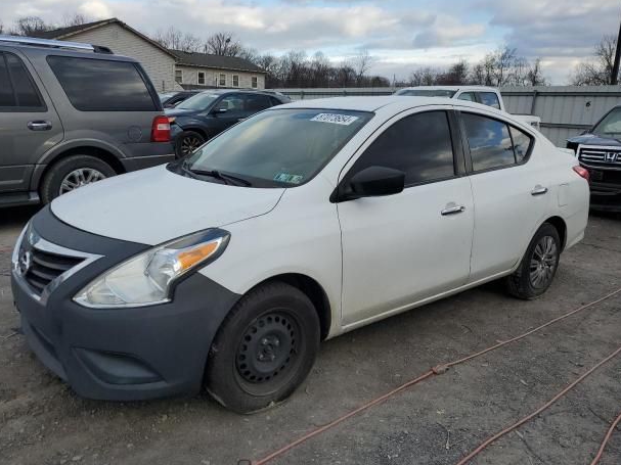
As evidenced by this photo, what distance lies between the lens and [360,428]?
2794 mm

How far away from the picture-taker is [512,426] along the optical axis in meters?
2.87

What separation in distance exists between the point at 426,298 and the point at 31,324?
7.94 ft

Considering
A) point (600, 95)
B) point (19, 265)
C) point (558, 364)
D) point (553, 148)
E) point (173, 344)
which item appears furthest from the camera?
point (600, 95)

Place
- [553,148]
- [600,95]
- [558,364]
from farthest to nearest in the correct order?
[600,95] → [553,148] → [558,364]

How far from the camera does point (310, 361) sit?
9.95ft

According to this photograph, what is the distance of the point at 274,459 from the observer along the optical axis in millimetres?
2525

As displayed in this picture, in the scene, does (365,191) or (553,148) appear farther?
(553,148)

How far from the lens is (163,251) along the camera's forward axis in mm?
2472

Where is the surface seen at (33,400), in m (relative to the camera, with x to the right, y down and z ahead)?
(-1.51, 0.91, 2.88)

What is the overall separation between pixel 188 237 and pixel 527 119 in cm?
1105

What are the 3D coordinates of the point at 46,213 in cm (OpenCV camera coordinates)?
(-156, -11, 313)

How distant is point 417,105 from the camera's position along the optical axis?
12.1 feet

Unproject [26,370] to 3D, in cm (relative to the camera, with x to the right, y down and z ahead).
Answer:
(-169, 82, 315)

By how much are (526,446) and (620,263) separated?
13.7 ft

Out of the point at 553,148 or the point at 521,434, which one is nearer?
the point at 521,434

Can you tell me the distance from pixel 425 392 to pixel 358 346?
65 cm

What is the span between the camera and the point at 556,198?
4.54 meters

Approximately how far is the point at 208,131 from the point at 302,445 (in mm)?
9808

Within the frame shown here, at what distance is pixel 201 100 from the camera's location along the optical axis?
12.3 m

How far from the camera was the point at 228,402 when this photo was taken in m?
2.70

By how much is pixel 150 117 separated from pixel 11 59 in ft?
5.22

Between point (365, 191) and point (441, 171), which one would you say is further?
point (441, 171)
